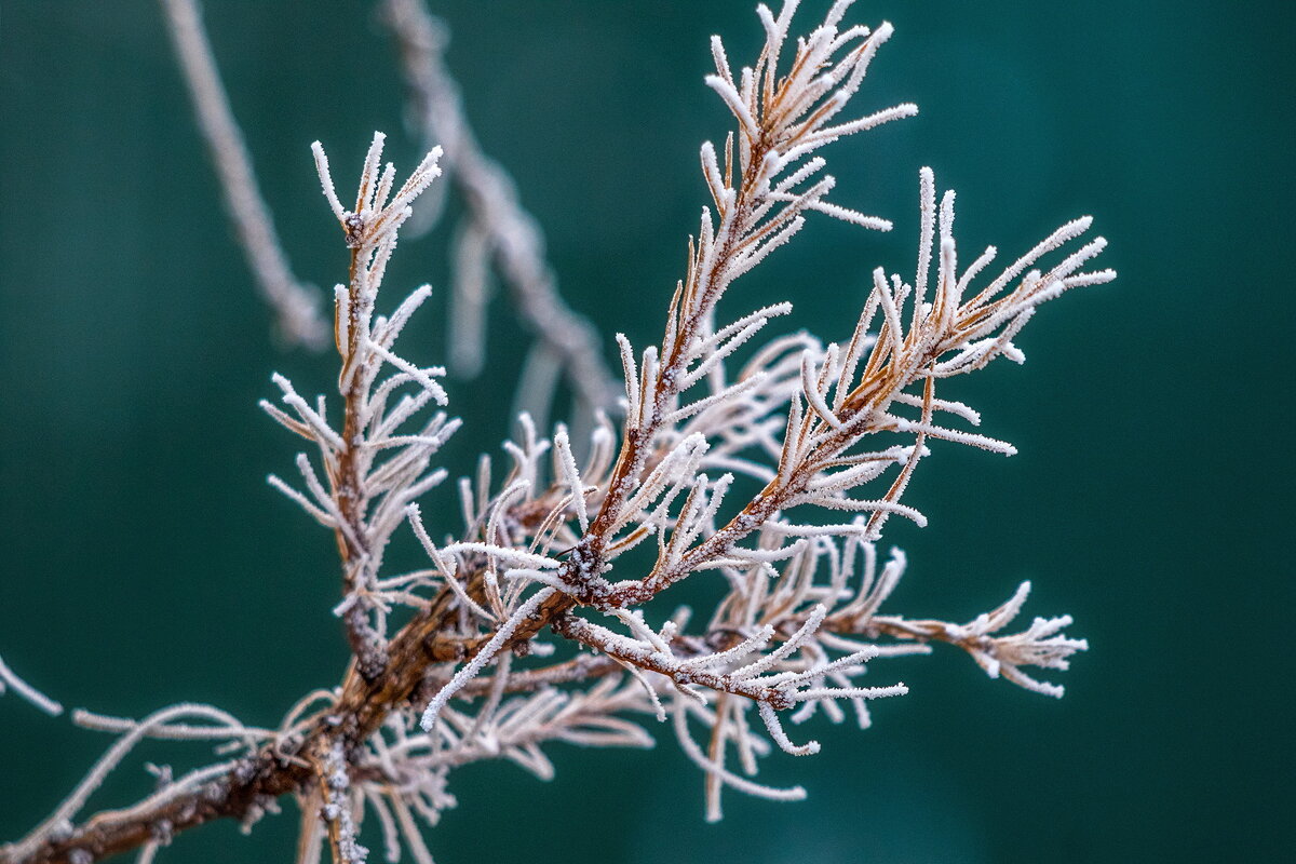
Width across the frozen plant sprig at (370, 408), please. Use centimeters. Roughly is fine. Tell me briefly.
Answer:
Somewhere near 2cm.
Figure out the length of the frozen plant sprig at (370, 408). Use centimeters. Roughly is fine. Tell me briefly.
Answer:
6cm.
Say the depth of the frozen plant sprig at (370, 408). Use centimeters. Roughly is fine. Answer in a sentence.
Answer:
I'd estimate 14cm.
